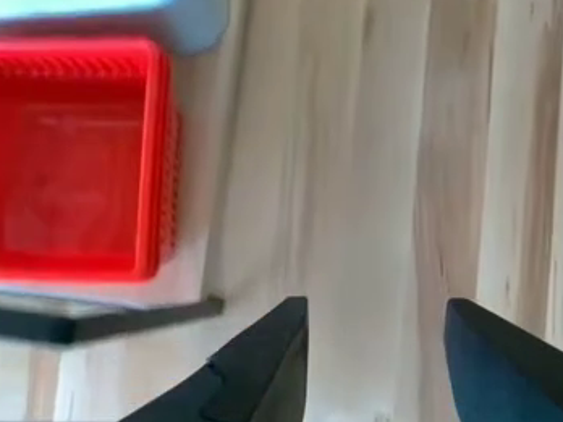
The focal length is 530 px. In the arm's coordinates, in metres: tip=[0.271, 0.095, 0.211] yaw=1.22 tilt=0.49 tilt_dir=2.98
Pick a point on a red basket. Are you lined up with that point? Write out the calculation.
Red basket: at (5, 180)
Going straight down, the gripper lands at: (393, 310)
Offset right in the picture ~ -0.242 m
Offset up in the picture ~ 0.082 m
Picture right, in the arm's axes = (cos(yaw), sin(yaw)) = (cos(1.22), sin(1.22)) = (0.344, 0.939)
Picture up, in the arm's axes = (-sin(yaw), cos(yaw)) = (-0.939, 0.344)
Move = offset right * picture right + offset up * picture up = -0.242 * (0.344, 0.939) + 0.082 * (-0.939, 0.344) = (-0.160, -0.199) m
New position = tip + move = (0.271, 0.095) + (-0.160, -0.199) = (0.111, -0.104) m
Distance to move = sqrt((-0.160)**2 + (-0.199)**2) = 0.255 m
Lined up (within 0.02 m)? 0.255 >= 0.02, so no
